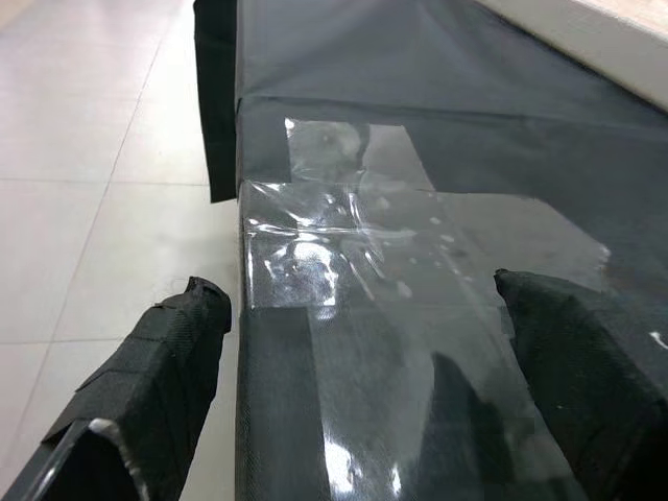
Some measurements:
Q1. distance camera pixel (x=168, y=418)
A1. ~2.8in.

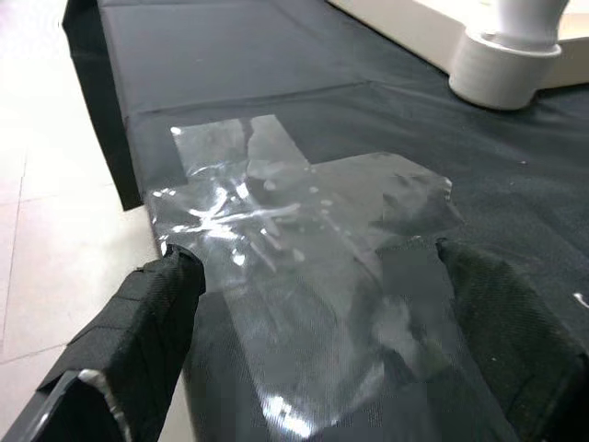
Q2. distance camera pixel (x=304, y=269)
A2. ~5.3in.

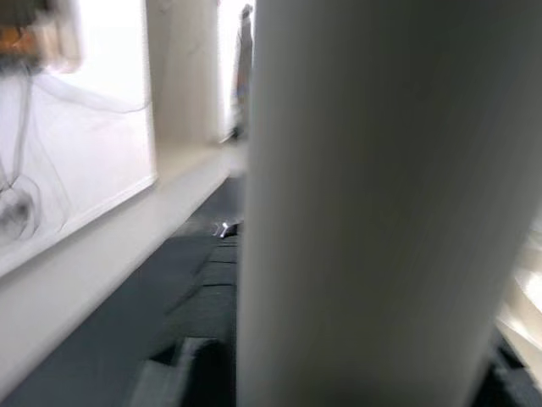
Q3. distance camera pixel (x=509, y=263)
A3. ~2.1in.

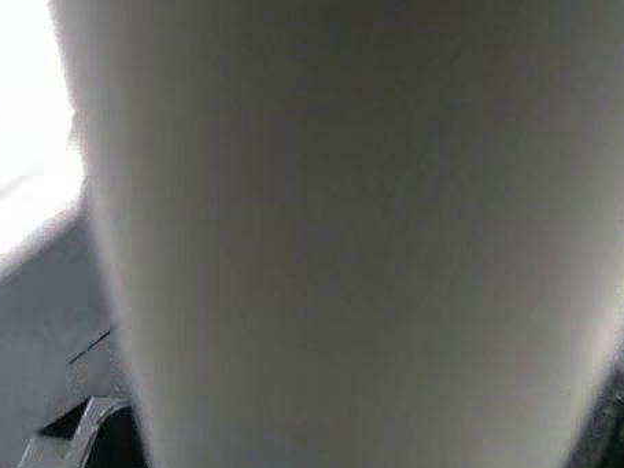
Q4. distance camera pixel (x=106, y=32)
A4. ~1.6in.

